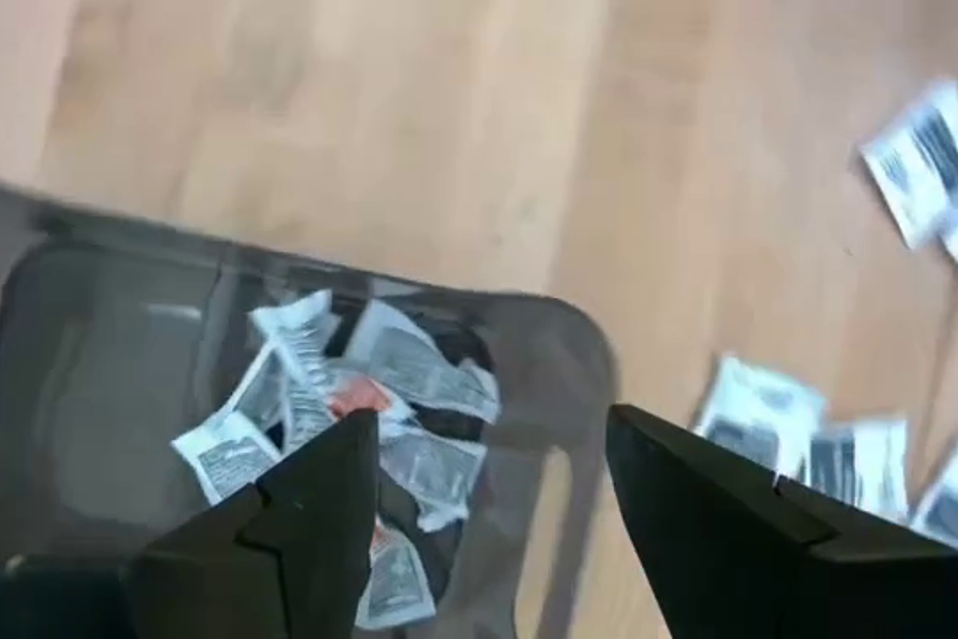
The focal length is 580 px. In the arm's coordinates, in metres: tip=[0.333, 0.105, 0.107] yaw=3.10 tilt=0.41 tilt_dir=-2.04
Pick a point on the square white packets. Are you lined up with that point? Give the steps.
Square white packets: at (431, 469)
Going straight down, the gripper lands at: (417, 385)
Error right in the image ≈ 0.005 m
Error up in the image ≈ -0.030 m
Image right, in the arm's axes = (cos(yaw), sin(yaw)) = (cos(3.10), sin(3.10)) = (-0.999, 0.042)
Image up, in the arm's axes = (-sin(yaw), cos(yaw)) = (-0.042, -0.999)
Move = error right · image right + error up · image up = 0.005 · (-0.999, 0.042) + (-0.030) · (-0.042, -0.999) = (-0.004, 0.030) m
Target = tip + move = (0.333, 0.105) + (-0.004, 0.030) = (0.329, 0.135) m
Distance to move = √((-0.004)² + 0.030²) = 0.030 m
Lined up (within 0.02 m)? 0.030 ≥ 0.02, so no
